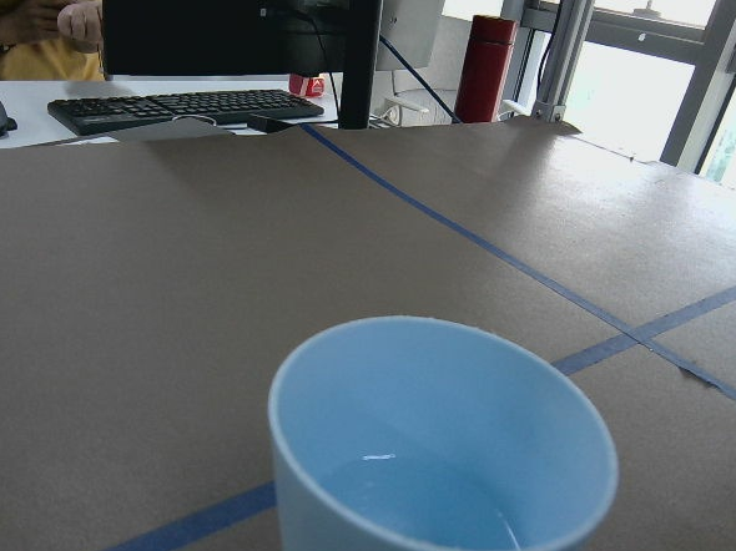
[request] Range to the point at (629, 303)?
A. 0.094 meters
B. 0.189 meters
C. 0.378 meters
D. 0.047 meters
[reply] C
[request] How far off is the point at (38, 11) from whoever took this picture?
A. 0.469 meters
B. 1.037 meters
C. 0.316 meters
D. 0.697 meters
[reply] B
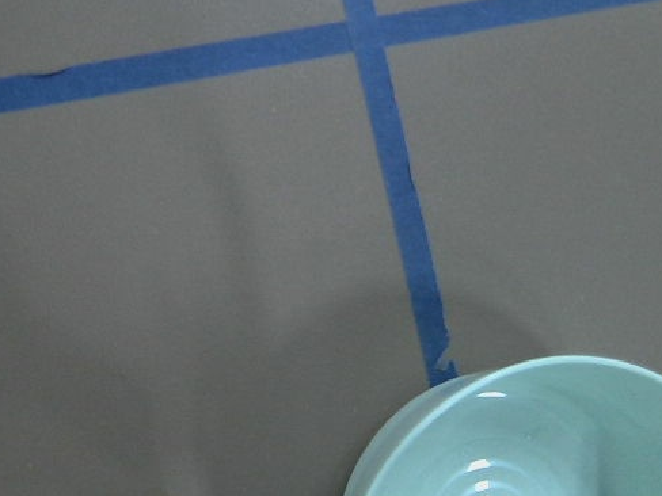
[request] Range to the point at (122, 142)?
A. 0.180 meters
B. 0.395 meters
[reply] A
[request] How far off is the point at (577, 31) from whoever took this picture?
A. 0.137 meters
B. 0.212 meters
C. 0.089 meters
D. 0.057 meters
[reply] B
